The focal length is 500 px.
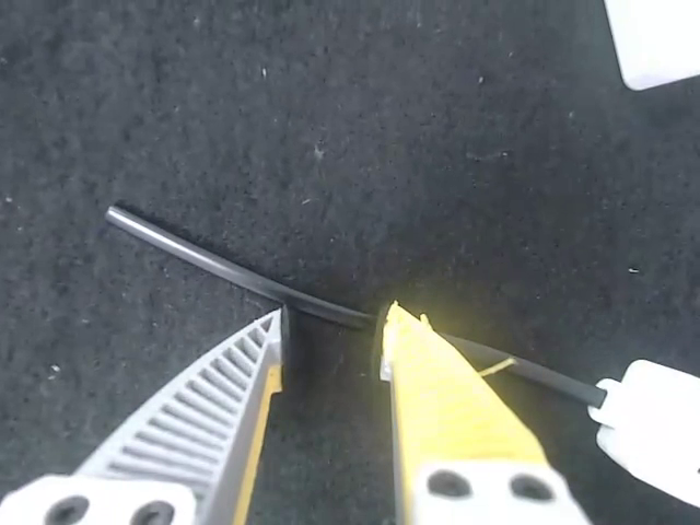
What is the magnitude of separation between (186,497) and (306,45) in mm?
100

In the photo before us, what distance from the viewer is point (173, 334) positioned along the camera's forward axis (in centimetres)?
12.4

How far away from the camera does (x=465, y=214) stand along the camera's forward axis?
0.128m

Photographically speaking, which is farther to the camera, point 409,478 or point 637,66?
point 637,66

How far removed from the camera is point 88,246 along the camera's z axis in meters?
0.120

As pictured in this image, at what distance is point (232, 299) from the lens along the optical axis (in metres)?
0.124

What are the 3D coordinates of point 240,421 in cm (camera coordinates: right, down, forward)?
(-1.7, 3.0, 8.9)

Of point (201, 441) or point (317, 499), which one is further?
point (317, 499)

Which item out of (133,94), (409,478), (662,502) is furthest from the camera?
(662,502)

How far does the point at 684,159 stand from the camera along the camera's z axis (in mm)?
132

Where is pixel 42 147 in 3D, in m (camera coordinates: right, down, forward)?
(-0.069, -0.025, 0.117)

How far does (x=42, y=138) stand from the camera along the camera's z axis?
117mm

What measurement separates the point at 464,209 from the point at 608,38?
0.057m

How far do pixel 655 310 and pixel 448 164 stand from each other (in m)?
0.070

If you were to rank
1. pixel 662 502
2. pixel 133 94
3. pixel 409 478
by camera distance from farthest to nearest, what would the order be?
pixel 662 502, pixel 133 94, pixel 409 478

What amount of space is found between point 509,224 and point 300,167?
56 millimetres

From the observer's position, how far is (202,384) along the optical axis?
97mm

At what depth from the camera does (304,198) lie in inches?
4.88

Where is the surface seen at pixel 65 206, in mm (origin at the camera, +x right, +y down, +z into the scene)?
(-65, -12, 119)

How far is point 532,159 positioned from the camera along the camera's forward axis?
12.8cm

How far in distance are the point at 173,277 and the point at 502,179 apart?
86 mm

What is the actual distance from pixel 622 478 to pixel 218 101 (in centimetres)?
14.5
